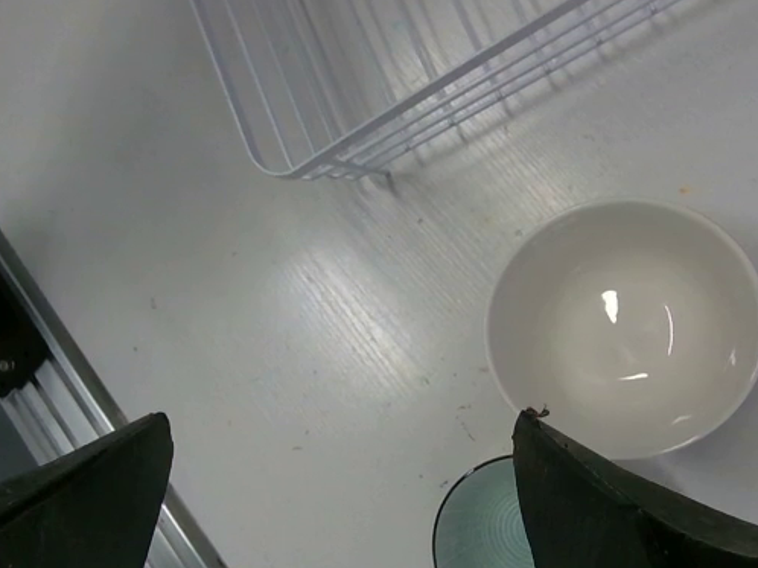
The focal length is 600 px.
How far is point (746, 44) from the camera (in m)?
0.319
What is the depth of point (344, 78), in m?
0.407
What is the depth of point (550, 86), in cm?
35.7
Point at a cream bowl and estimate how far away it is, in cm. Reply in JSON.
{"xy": [627, 312], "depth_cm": 33.1}
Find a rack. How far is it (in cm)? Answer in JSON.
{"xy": [340, 82], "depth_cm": 40.8}
